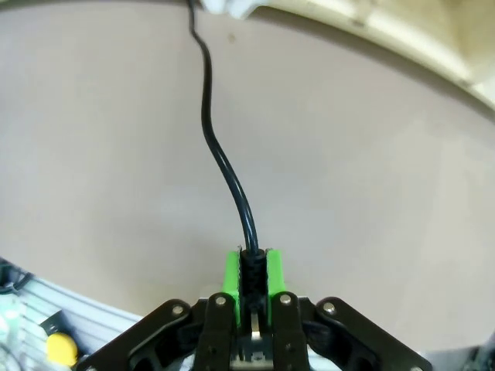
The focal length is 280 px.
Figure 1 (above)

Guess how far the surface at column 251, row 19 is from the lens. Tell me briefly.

0.337 meters or so.

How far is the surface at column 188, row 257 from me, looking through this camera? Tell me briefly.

Approximately 0.292 meters.

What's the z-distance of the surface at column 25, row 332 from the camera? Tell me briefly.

Close to 0.366 meters.

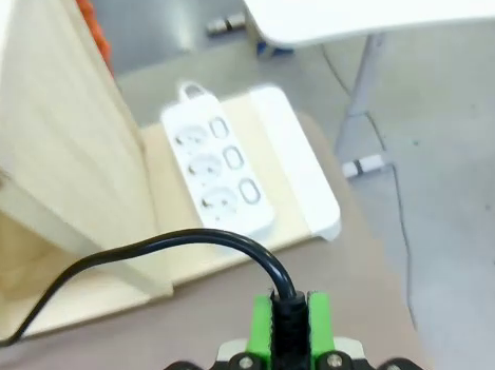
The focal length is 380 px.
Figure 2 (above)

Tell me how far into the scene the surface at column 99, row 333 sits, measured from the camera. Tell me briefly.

0.412 meters from the camera.

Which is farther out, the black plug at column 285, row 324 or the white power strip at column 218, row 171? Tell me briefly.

Looks like the white power strip.

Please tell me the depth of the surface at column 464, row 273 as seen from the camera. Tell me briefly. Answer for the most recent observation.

Estimated at 1.267 meters.

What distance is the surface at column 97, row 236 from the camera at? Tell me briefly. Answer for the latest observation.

0.211 meters or so.

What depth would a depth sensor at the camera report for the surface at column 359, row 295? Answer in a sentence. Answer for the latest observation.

The camera is 0.416 meters from the surface at column 359, row 295.

